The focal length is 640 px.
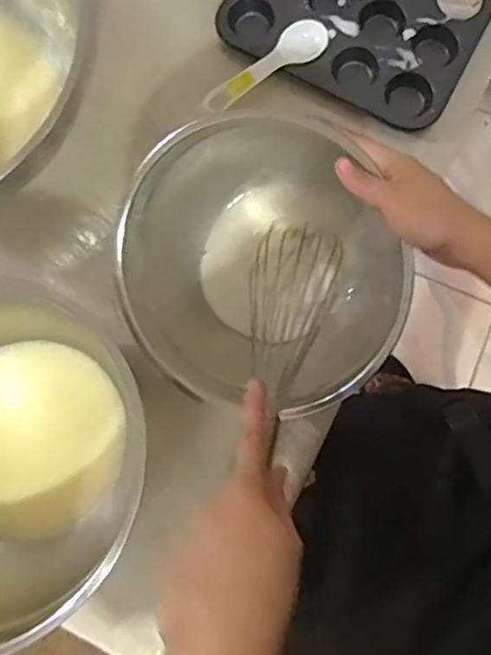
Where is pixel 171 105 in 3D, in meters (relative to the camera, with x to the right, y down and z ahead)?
(-0.078, -0.235, 0.656)

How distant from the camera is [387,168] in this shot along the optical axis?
427mm

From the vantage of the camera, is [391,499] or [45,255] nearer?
[391,499]

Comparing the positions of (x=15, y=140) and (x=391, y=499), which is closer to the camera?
(x=391, y=499)

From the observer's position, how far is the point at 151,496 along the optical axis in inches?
24.60

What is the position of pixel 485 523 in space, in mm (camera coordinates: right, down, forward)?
(147, 118, 401)

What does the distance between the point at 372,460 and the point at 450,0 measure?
1.462 feet

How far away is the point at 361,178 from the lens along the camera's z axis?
16.83 inches

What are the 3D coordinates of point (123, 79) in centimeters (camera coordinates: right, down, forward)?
(-13.0, -26.5, 66.3)

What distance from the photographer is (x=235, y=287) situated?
60.1 centimetres

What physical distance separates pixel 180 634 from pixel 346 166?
29.1cm

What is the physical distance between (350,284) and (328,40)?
0.251 metres

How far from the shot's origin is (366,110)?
1.986 ft

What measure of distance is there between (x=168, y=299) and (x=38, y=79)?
0.843 feet

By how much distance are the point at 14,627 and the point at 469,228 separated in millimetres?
421

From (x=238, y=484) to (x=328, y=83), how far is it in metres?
0.411

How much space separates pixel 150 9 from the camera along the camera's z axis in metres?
0.656

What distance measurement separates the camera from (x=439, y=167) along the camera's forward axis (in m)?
1.314

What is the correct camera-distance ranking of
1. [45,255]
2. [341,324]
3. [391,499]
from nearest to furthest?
1. [391,499]
2. [341,324]
3. [45,255]

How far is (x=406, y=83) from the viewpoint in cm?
61.0

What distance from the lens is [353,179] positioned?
0.430 meters

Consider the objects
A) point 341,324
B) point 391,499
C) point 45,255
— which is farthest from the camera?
point 45,255
